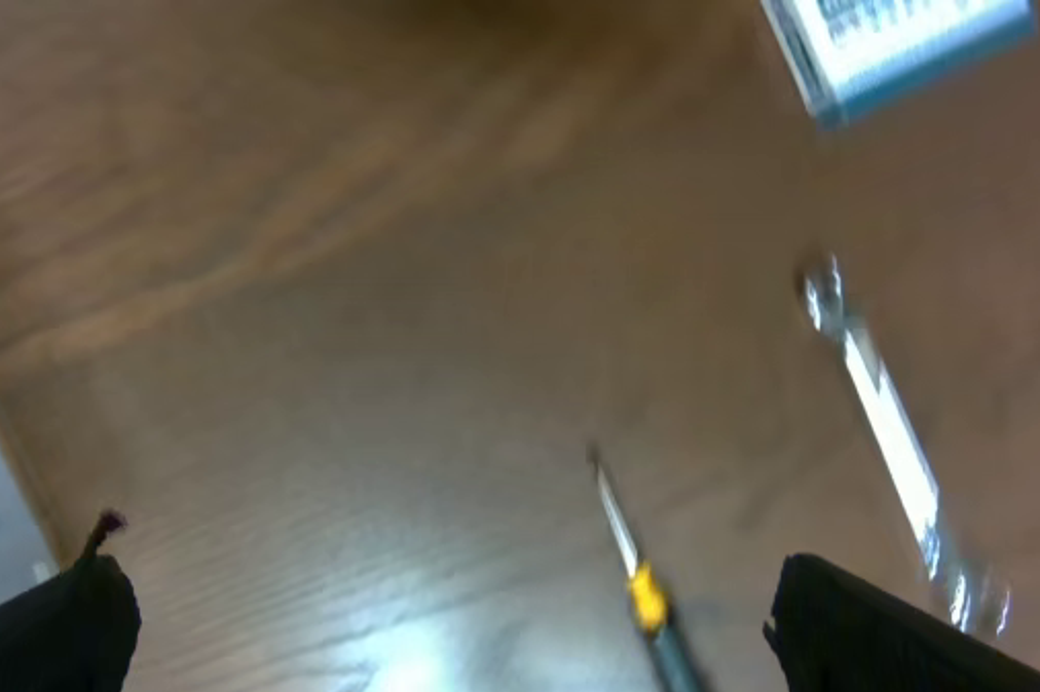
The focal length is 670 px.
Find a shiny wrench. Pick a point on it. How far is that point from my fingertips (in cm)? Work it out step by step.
Where the fingertips would meet: at (446, 611), depth ≈ 9.5 cm
Shiny wrench: at (973, 594), depth ≈ 28.1 cm
Forward = object depth − fingertip depth = 28.1 − 9.5 = 18.6 cm
Right of the fingertips ≈ 22.4 cm
Down from the fingertips ≈ 6.2 cm
Distance = √(forward² + right² + down²) = √(18.6² + 22.4² + 6.2²) = 29.8 cm
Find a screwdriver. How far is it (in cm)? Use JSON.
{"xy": [648, 596], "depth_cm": 28.7}
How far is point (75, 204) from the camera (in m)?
0.288
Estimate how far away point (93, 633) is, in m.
0.085
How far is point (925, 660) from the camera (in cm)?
6.8
